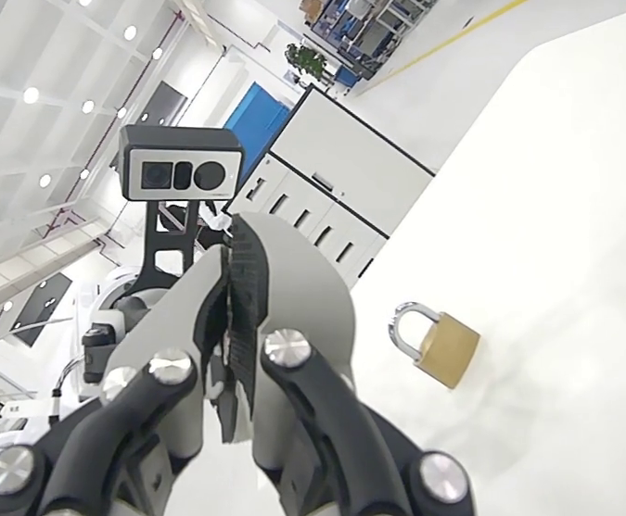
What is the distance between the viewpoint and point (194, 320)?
0.314 ft

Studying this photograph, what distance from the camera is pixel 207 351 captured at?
9.9 centimetres

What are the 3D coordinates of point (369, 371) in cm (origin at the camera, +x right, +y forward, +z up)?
(5.3, 44.6, -10.7)

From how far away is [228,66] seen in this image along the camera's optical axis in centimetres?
592.0

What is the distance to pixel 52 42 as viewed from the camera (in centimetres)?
396.4

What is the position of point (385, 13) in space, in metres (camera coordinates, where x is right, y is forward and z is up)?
(0.849, 5.336, 2.836)

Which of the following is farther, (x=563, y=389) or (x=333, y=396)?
(x=563, y=389)

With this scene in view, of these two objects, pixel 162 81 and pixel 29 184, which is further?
pixel 162 81

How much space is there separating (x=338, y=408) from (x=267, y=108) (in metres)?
2.21

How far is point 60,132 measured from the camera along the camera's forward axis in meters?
5.00

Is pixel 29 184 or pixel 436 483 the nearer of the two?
pixel 436 483

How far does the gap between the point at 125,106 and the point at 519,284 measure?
648.9cm

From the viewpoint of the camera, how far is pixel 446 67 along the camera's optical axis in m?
3.74

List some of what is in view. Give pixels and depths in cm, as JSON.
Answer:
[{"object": "brass lock", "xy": [436, 347], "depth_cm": 33.7}]

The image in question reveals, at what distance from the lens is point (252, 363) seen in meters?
0.10

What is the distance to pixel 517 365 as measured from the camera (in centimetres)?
30.0

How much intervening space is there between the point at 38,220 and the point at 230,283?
21.270 ft

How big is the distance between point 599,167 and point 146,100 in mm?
6416
